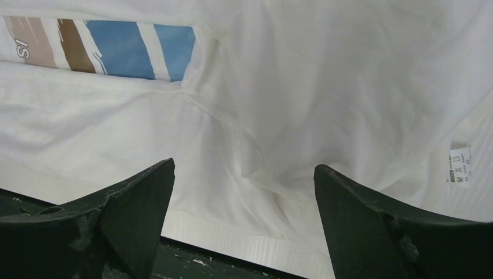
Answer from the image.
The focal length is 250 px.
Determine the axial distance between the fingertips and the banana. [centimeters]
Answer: not visible
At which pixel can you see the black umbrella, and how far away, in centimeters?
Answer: not found
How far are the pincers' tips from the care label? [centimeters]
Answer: 14.0
